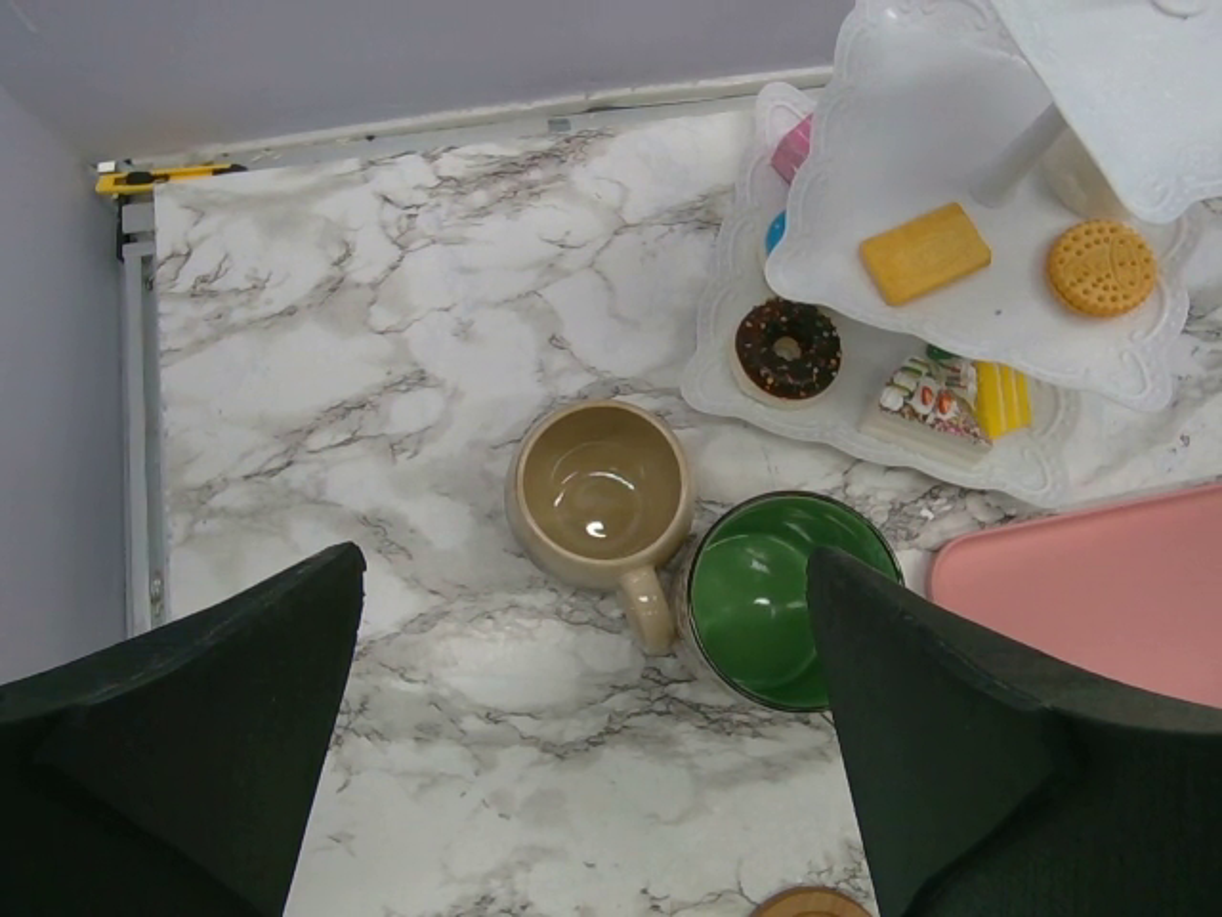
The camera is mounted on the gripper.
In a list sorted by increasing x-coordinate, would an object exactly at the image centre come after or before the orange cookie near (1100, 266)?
before

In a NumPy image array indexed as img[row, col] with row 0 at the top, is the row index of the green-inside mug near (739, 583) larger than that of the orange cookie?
yes

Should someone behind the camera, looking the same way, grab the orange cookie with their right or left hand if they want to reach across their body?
left

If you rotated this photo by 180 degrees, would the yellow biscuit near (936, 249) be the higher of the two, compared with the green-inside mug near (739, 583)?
no

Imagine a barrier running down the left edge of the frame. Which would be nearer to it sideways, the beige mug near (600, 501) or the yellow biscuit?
the beige mug

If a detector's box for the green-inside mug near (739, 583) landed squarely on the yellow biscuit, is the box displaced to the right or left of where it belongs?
right

